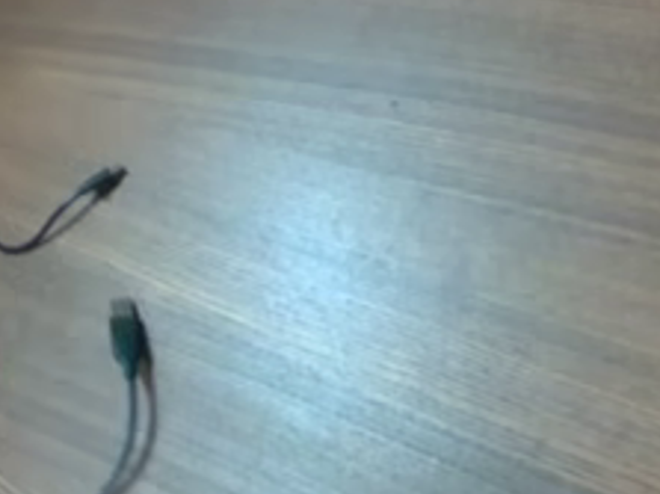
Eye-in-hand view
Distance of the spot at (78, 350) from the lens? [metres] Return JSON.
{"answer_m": 0.524}
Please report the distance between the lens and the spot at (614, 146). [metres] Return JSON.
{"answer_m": 0.435}
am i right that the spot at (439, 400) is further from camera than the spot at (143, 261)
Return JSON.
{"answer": false}
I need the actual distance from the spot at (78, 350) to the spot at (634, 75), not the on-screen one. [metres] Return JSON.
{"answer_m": 0.320}
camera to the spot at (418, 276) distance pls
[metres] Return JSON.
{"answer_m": 0.452}
